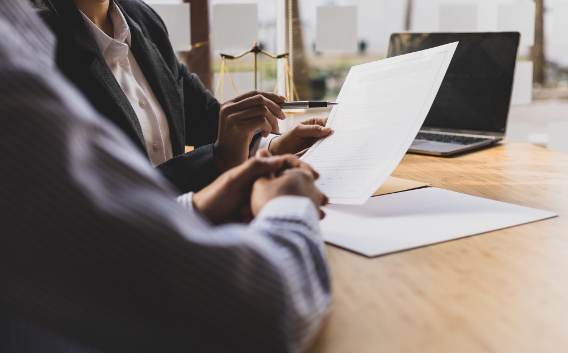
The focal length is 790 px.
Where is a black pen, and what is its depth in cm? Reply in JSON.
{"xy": [305, 104], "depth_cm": 124.2}
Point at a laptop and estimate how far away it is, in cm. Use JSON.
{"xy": [465, 90], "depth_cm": 159.1}
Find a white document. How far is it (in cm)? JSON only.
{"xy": [418, 220], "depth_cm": 103.0}
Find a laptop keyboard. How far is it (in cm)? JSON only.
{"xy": [449, 138], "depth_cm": 155.1}
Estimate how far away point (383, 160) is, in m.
1.056
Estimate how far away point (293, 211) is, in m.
0.850
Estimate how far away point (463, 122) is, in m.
1.599
